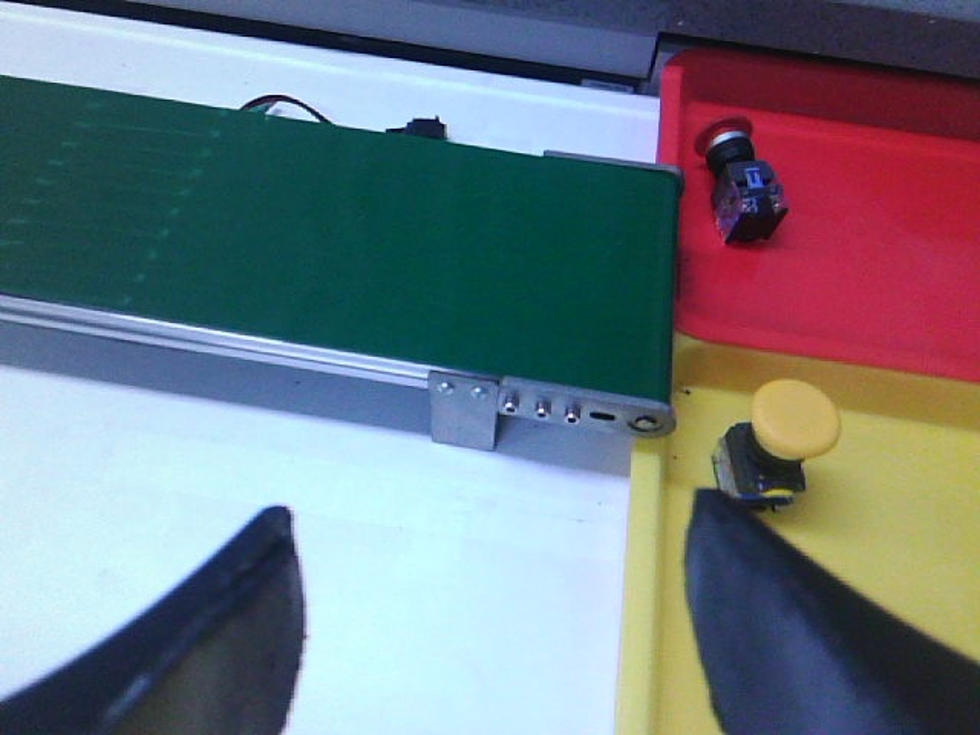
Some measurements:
> In cm, how far is the yellow button from the fingertips along x, y and z, given camera axes x right, y down, z forward? Positive values mean it lies in that axis's positive direction from the fingertips.
(12.9, -0.2, 20.7)
